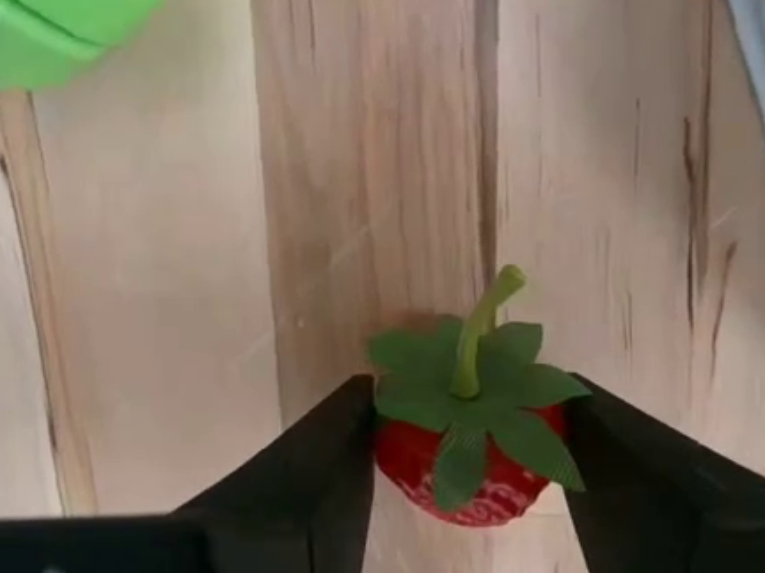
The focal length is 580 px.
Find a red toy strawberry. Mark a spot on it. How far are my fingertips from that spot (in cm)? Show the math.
Where the fingertips would meet: pixel (472, 399), depth: about 10.9 cm
Red toy strawberry: pixel (471, 451), depth: about 8.7 cm
Forward = object depth - fingertip depth = 8.7 - 10.9 = -2.2 cm
Right of the fingertips: about -0.2 cm
Down from the fingertips: about 0.4 cm
Straight-line distance = sqrt(forward^2 + right^2 + down^2) = sqrt((-2.2)^2 + (-0.2)^2 + 0.4^2) = 2.2 cm
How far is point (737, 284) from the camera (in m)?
0.110
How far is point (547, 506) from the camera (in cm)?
12.2
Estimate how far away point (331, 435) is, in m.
0.079
